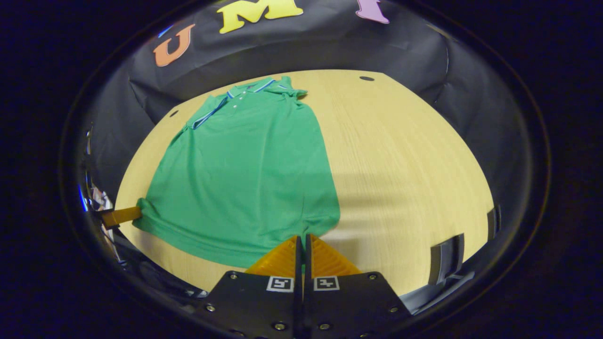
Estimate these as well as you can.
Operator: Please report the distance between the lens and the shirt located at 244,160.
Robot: 23cm
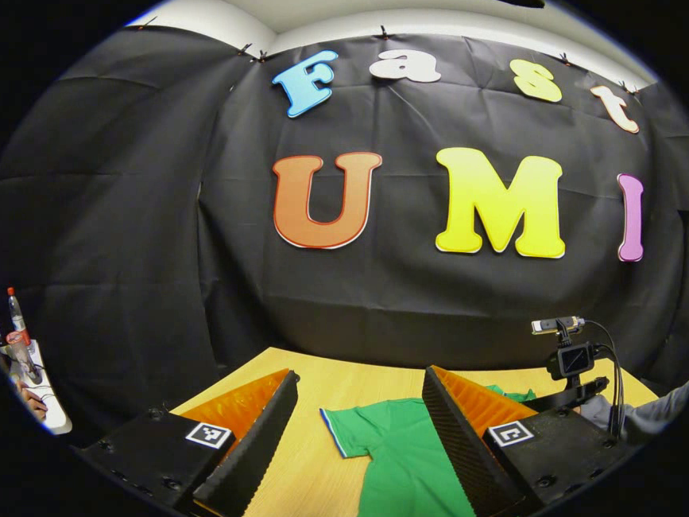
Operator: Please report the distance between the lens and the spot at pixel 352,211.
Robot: 64cm
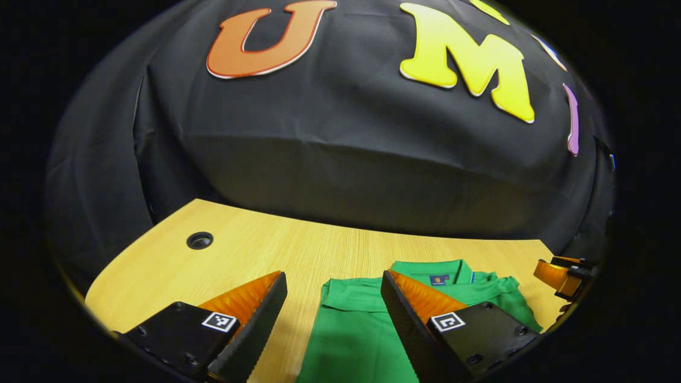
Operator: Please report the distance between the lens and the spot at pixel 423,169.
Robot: 32cm
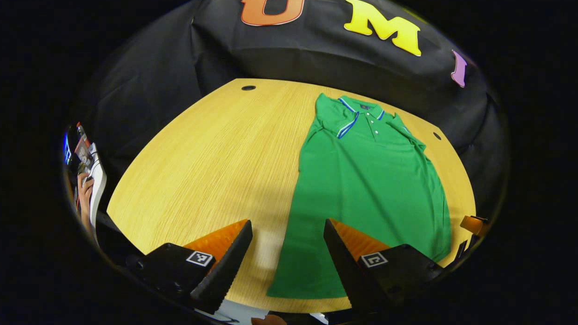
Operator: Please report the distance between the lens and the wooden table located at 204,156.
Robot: 24cm
